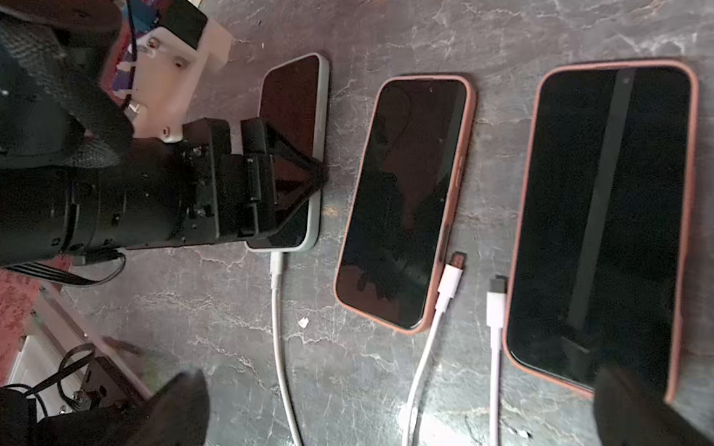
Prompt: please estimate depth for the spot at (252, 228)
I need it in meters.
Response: Close to 0.254 m.

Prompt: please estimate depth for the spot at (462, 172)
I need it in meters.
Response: Close to 0.251 m.

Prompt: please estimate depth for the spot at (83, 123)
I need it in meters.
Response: Close to 0.170 m.

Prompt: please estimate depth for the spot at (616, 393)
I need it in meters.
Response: Close to 0.089 m.

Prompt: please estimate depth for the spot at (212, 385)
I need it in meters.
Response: Close to 0.363 m.

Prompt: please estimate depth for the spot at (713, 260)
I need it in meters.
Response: Close to 0.171 m.

